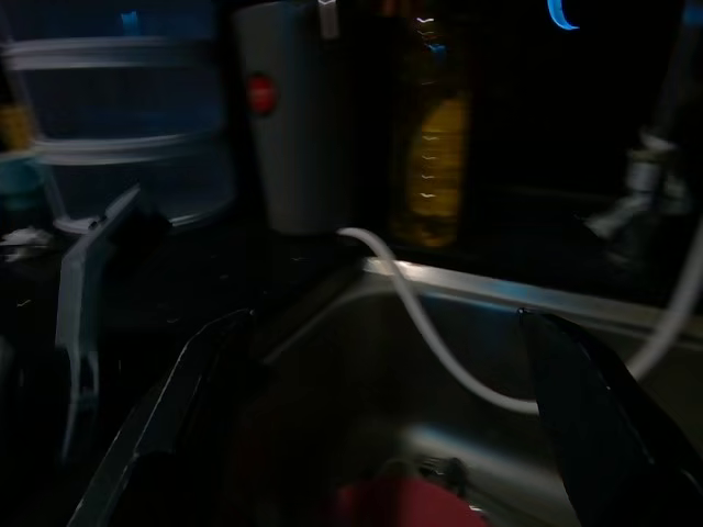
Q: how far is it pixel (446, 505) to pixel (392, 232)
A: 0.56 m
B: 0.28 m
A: B
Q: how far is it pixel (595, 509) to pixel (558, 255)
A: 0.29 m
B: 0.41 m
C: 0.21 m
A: B
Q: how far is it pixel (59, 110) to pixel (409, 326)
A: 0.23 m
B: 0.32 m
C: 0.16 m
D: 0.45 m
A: D
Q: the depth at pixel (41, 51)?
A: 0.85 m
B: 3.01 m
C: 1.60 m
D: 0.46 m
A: D
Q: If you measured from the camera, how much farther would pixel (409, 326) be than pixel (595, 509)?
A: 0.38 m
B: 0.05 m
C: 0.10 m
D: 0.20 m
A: A
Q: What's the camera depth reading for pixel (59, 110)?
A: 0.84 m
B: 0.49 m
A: B
